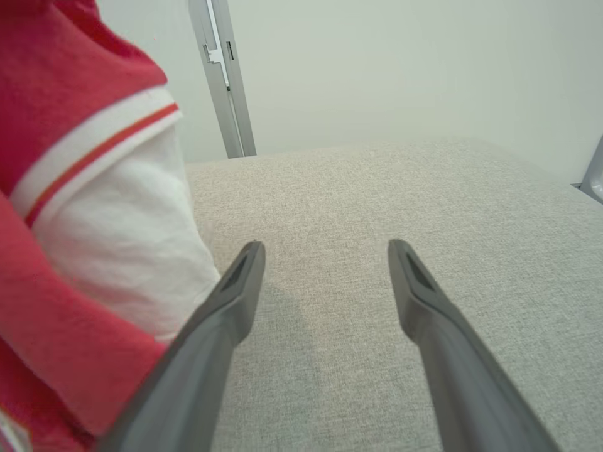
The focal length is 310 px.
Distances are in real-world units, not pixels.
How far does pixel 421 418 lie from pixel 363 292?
0.087 meters

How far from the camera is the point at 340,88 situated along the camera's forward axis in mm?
672

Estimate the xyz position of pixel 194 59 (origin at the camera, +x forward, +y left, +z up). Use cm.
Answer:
(62.3, 21.5, 33.5)

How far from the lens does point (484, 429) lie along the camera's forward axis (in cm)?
5.3

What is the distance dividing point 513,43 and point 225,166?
0.676 m

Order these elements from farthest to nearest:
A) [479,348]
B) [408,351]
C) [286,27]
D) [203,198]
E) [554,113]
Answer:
[554,113] → [286,27] → [203,198] → [408,351] → [479,348]

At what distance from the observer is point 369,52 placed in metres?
0.634

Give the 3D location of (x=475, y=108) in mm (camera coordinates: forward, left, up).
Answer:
(715, -413, 281)

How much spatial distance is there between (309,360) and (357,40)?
637 mm

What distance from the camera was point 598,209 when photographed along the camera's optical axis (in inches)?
11.40

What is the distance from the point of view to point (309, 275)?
0.803 ft

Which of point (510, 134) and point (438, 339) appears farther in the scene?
point (510, 134)

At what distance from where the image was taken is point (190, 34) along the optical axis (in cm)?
59.8

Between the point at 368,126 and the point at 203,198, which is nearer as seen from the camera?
the point at 203,198

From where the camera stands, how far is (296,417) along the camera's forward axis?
0.559ft

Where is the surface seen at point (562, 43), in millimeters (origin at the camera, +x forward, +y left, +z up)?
(639, -579, 406)

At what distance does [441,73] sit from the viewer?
66.4cm

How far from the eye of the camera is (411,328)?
0.283 ft

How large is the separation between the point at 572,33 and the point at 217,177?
0.823 metres

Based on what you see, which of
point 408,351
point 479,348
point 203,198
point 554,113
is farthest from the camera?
point 554,113

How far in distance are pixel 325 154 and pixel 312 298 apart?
0.265 meters

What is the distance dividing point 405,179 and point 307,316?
0.217 meters
